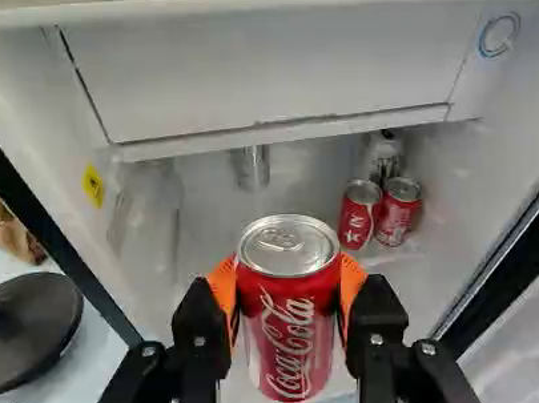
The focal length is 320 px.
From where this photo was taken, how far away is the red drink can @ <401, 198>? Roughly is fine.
18 in
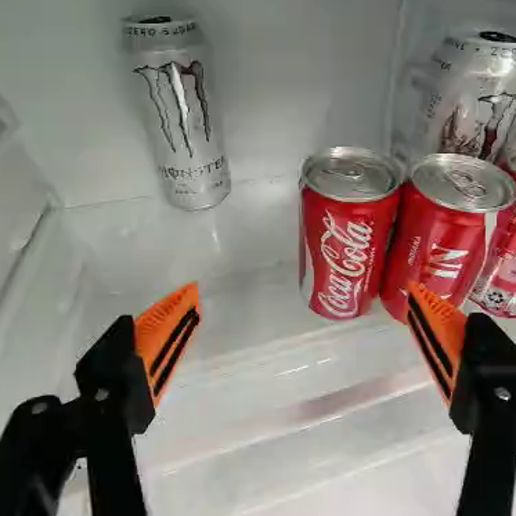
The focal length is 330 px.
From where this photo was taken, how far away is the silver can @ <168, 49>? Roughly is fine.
9 in
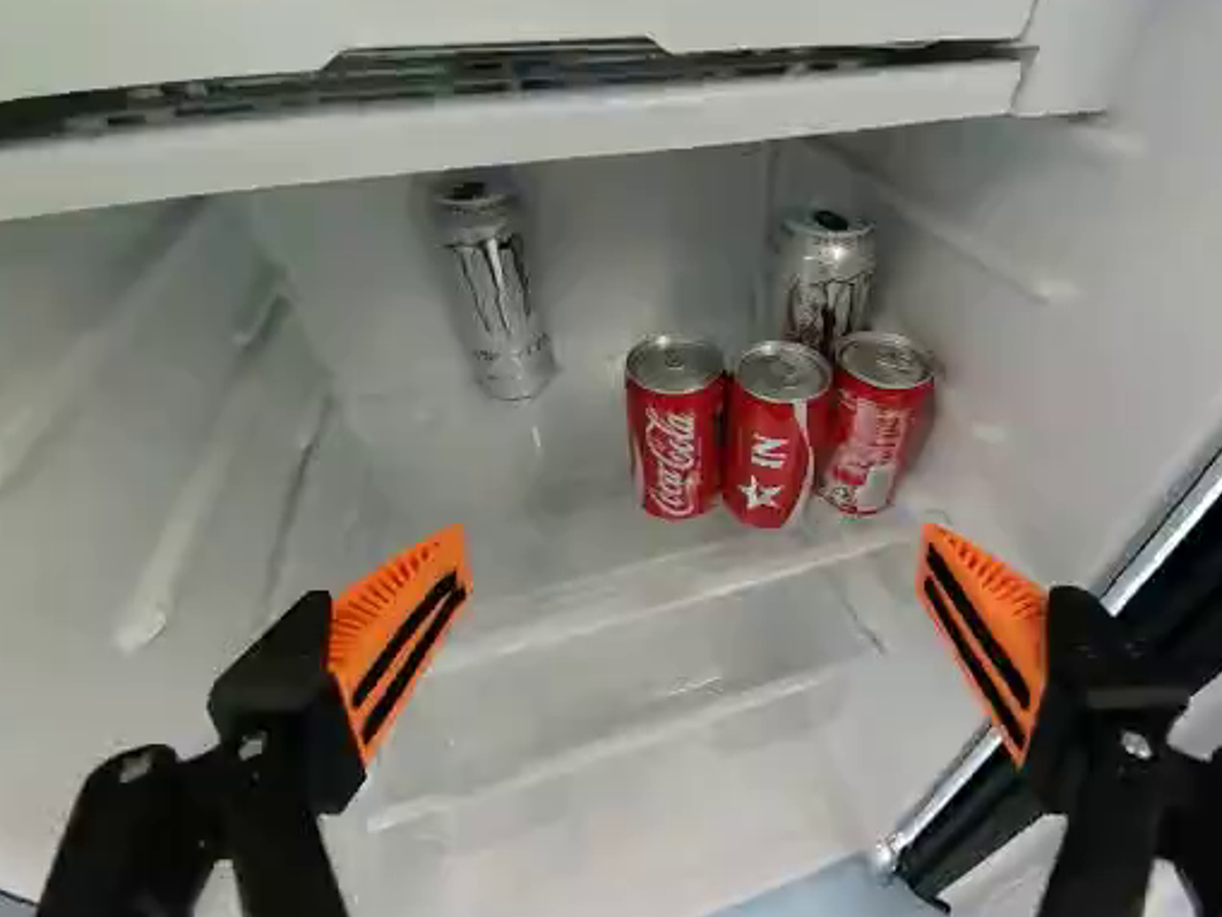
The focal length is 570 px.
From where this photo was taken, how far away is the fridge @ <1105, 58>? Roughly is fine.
8 in
